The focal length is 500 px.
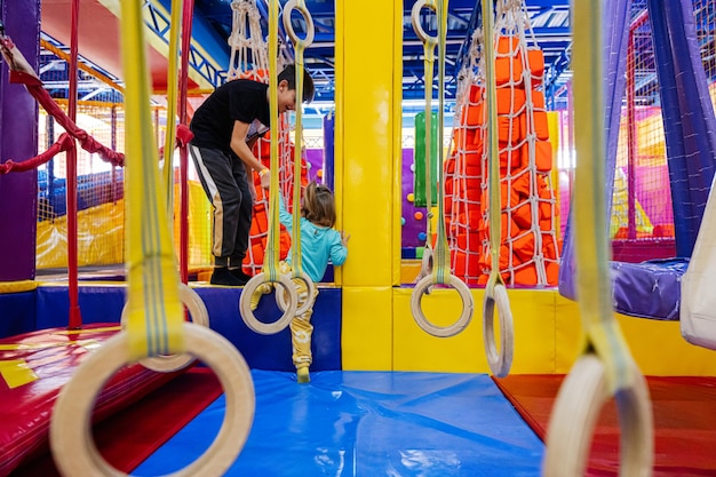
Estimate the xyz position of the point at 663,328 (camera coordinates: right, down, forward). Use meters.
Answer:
(1.29, 0.38, 2.09)

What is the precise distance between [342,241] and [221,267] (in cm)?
61

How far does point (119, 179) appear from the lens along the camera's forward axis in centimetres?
527

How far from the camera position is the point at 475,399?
1.80 m

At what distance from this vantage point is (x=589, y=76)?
42cm

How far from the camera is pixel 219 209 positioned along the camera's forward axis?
241cm

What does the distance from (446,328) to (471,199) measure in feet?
7.81

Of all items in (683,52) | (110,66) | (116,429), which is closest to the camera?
(116,429)

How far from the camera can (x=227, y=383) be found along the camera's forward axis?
0.45 metres

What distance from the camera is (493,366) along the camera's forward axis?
803 millimetres

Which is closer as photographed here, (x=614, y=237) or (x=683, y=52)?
(x=683, y=52)

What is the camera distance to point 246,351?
7.32ft

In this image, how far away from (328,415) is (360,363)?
58 cm

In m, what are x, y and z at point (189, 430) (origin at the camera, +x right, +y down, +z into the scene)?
(-0.51, 0.58, 1.50)

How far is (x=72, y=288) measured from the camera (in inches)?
70.2

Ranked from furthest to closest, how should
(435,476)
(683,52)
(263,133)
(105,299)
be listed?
1. (263,133)
2. (105,299)
3. (683,52)
4. (435,476)

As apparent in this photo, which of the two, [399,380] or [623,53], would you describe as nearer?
[623,53]

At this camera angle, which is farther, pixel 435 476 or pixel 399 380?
pixel 399 380

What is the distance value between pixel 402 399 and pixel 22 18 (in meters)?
2.21

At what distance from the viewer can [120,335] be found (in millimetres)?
425

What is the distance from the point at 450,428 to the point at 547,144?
180cm

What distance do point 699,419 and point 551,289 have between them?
28.8 inches

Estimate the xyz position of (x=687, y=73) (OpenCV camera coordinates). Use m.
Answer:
(1.16, -0.58, 1.75)
